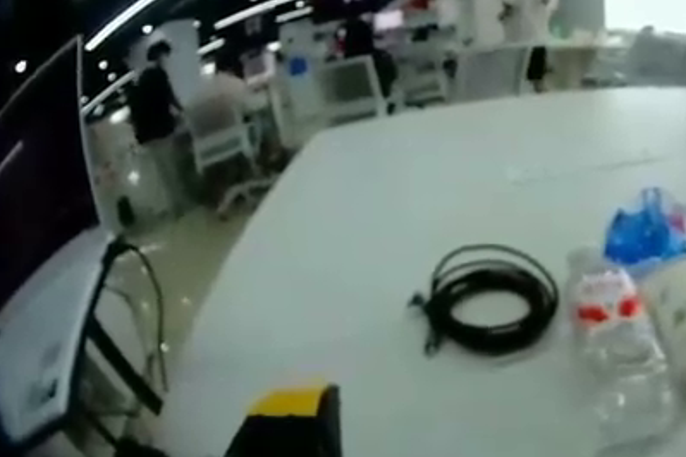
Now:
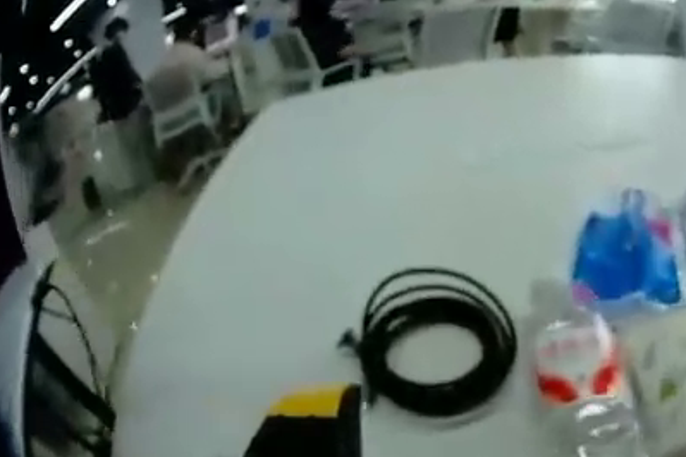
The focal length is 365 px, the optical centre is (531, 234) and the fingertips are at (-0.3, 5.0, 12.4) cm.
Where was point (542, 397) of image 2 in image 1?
[580, 325]
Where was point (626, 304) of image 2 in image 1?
[645, 266]
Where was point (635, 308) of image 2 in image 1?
[652, 267]
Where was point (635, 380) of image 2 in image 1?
[654, 314]
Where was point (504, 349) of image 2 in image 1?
[548, 305]
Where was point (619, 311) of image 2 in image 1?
[639, 271]
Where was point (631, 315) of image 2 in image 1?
[649, 272]
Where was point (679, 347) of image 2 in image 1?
out of view
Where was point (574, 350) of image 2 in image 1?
[603, 288]
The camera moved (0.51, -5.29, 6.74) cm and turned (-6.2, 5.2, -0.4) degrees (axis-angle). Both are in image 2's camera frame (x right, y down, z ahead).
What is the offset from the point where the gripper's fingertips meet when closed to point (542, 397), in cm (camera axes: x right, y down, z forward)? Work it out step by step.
Match in image 1: (580, 325)
Lens distortion: too large to triangulate
Depth ≈ 18.1 cm
Right of the camera ≈ 0.6 cm
Down from the camera ≈ 8.7 cm
Offset = (right, down, depth) − fingertips = (0.6, 8.7, 18.1) − (-0.3, 5.0, 12.4) = (0.9, 3.7, 5.7) cm
Is that point where the fingertips would close? no
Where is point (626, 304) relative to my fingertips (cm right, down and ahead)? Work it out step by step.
Match in image 1: (645, 266)
Lens distortion: small
Corrected for the turn = (645, 266) rotated by (6.2, -5.2, 0.4) degrees = (609, 227)
Shift in y = 227 − 304 = -77 px
Pixels from centre = 227 − 234 = -7 px
Depth = (focal length × move down − pixels from centre × move ahead) / shift = (365 × (-5.29) − (-7) × 6.74) / (-77) = (-1930.85 − (-47.18)) / (-77) = -1883.67 / (-77) = 24.5 cm
Right of the camera ≈ 6.6 cm
Down from the camera ≈ 4.9 cm
Offset = (right, down, depth) − fingertips = (6.6, 4.9, 24.5) − (-0.3, 5.0, 12.4) = (6.9, -0.1, 12.1) cm
Is that point where the fingertips would close? no
